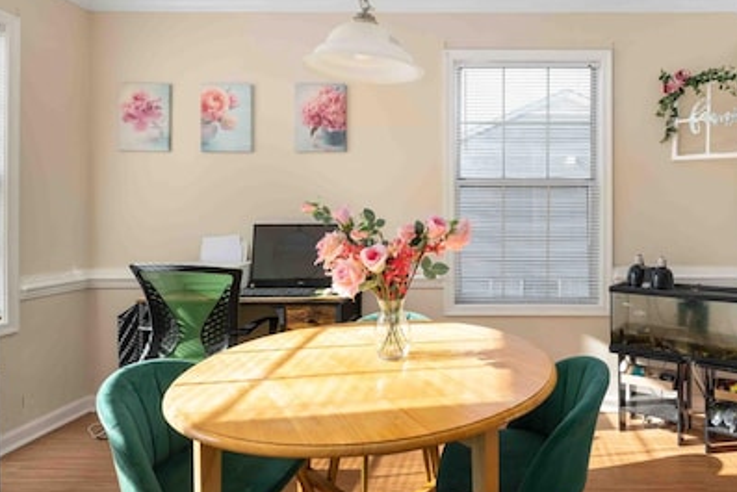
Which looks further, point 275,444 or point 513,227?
point 513,227

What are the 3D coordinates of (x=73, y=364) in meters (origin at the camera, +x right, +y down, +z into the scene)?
(-1.91, 0.77, 3.87)

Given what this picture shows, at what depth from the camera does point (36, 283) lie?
3.55 metres

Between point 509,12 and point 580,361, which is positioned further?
point 509,12

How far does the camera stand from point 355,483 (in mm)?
2800

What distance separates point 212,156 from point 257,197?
417 mm

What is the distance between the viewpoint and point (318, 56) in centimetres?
195

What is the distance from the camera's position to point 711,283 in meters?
3.38

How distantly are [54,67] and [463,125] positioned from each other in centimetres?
263

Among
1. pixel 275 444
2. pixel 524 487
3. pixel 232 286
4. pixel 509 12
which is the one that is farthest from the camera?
pixel 509 12

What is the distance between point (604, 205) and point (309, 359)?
7.99 feet

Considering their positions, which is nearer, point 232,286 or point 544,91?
point 232,286

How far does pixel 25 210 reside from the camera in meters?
3.47

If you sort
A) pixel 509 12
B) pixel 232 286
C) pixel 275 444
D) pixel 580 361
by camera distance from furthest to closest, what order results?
pixel 509 12, pixel 232 286, pixel 580 361, pixel 275 444

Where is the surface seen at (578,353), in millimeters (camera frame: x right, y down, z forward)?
(1429, 726, 3514)

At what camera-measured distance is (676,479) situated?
2.59m

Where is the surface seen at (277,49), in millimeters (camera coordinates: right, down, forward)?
(-601, -1353, 3738)

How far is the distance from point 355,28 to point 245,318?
2226mm

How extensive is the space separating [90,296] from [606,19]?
4004mm

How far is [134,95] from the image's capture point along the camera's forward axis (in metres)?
3.87

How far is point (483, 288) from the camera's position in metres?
3.68

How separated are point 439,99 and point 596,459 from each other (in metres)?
2.42

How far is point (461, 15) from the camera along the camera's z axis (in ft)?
11.7
